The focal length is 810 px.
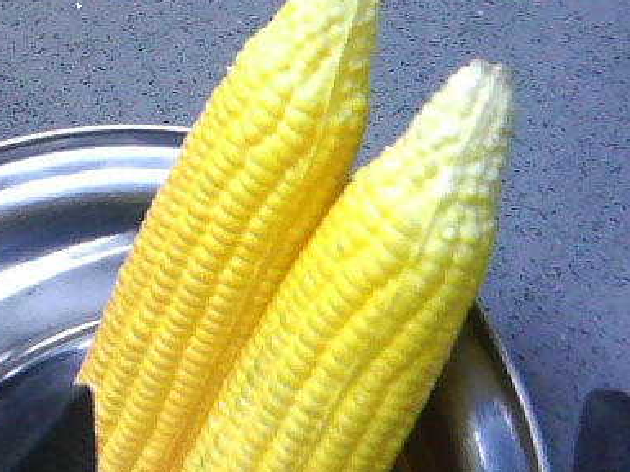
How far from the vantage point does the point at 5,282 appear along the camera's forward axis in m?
0.269

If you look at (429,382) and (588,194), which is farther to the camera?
(588,194)

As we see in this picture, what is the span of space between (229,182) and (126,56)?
29.7 centimetres

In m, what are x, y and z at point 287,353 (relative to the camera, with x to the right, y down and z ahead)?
(-0.007, 0.029, 0.197)

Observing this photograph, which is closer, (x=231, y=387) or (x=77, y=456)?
(x=77, y=456)

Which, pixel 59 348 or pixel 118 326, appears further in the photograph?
pixel 59 348

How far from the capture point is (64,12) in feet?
1.628

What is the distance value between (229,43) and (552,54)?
184mm

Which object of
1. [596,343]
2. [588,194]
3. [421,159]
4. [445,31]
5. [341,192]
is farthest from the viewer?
[445,31]

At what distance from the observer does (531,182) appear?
0.407 metres

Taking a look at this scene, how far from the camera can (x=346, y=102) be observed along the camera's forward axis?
0.198 m

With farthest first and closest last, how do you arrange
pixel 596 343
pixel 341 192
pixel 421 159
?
pixel 596 343 > pixel 341 192 > pixel 421 159

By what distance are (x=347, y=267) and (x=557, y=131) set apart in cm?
27.4

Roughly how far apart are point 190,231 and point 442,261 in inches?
2.70

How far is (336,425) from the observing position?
19.4cm

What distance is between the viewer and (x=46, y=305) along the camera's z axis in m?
0.280

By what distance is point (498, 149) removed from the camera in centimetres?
18.1

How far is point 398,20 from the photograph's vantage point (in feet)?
1.567

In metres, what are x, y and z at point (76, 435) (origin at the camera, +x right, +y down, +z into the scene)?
(-0.031, 0.026, 0.105)

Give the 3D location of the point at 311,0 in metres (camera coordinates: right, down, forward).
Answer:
(-0.001, -0.056, 0.194)

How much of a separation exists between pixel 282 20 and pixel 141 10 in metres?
0.322

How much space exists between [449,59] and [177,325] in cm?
29.1

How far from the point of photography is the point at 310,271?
7.73 inches
